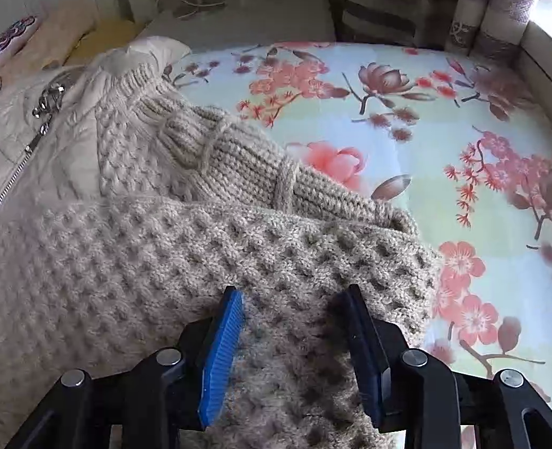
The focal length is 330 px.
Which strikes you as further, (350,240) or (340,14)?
(340,14)

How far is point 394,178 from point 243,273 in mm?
113

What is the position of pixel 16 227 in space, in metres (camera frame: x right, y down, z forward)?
(-0.163, 0.003, 0.158)

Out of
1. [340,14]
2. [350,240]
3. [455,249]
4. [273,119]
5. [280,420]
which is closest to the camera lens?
[280,420]

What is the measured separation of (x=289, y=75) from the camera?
25.7 cm

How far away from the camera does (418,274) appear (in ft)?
0.392

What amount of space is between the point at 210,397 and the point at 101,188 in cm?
15.3

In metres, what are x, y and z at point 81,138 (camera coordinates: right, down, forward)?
(-0.141, -0.060, 0.201)

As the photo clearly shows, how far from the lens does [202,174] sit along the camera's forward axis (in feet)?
0.550

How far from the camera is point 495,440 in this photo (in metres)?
0.049

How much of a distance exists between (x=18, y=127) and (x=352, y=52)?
1.110 feet

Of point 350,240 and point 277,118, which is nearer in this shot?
point 350,240

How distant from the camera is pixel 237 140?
0.582 feet

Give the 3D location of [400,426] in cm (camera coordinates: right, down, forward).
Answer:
(2.8, 4.6, 6.1)

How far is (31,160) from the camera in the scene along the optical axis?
220mm

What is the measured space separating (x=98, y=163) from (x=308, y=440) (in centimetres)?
19.1

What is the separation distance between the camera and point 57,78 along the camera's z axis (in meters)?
0.273

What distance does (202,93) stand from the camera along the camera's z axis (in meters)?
0.253

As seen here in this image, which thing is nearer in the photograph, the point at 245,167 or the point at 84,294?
the point at 84,294

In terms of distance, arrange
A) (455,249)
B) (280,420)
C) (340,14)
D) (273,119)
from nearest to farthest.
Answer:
1. (280,420)
2. (455,249)
3. (273,119)
4. (340,14)

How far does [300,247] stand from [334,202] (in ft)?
0.095

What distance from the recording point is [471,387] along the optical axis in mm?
66

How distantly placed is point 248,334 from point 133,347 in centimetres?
4.8
